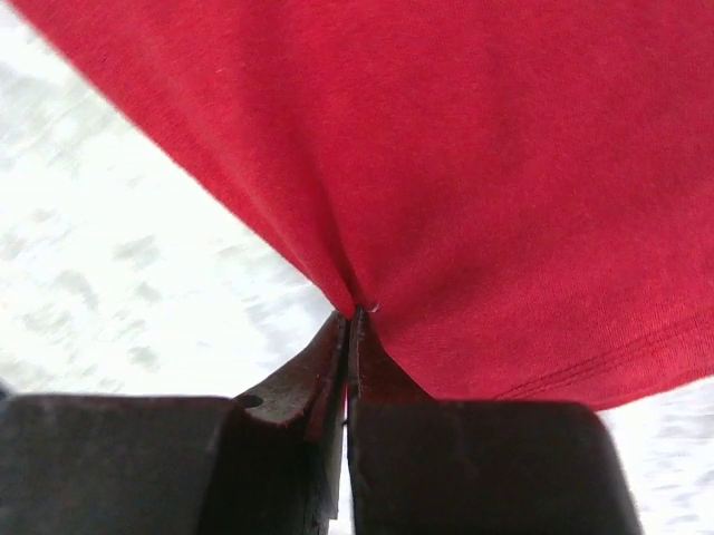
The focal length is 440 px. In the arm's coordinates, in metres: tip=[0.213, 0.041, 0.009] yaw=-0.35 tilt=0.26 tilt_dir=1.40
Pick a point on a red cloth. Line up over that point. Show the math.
Red cloth: pixel (486, 169)
Where the gripper would land: (350, 317)
Error right in the image: about 0.037 m
Error up in the image: about 0.055 m
Image right, in the arm's axes = (cos(yaw), sin(yaw)) = (cos(-0.35), sin(-0.35)) = (0.939, -0.343)
Image up, in the arm's axes = (-sin(yaw), cos(yaw)) = (0.343, 0.939)
Move = error right * image right + error up * image up = 0.037 * (0.939, -0.343) + 0.055 * (0.343, 0.939) = (0.054, 0.039) m
Target = tip + move = (0.213, 0.041) + (0.054, 0.039) = (0.267, 0.080) m
Length of the move = sqrt(0.054^2 + 0.039^2) = 0.067 m
Lined up before the move (within 0.02 m)? 0.067 >= 0.02, so no
